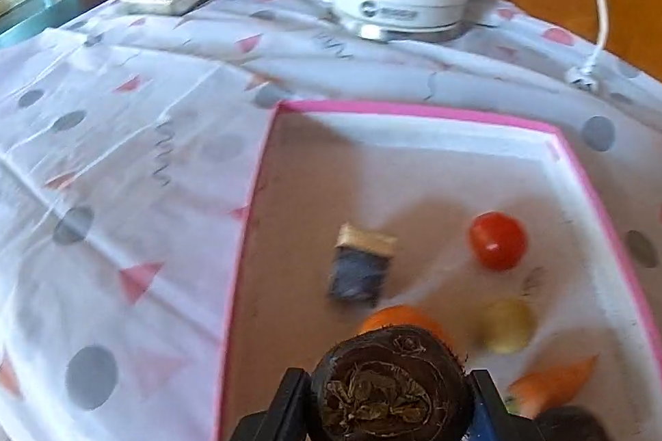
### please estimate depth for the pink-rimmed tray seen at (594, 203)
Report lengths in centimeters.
From the lens, the pink-rimmed tray seen at (594, 203) is about 22.4 cm away.

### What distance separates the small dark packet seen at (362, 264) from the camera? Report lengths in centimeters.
From where the picture was taken, the small dark packet seen at (362, 264) is about 17.1 cm away.

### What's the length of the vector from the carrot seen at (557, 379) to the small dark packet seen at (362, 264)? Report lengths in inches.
The Euclidean distance from the carrot seen at (557, 379) to the small dark packet seen at (362, 264) measures 3.8 in.

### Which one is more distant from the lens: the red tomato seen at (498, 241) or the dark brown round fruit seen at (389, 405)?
Of the two, the red tomato seen at (498, 241) and the dark brown round fruit seen at (389, 405), the farther is the red tomato.

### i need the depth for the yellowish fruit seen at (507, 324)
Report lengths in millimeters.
The estimated depth of the yellowish fruit seen at (507, 324) from the camera is 174 mm.

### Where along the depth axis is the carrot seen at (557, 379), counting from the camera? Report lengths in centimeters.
From the lens, the carrot seen at (557, 379) is about 16.6 cm away.

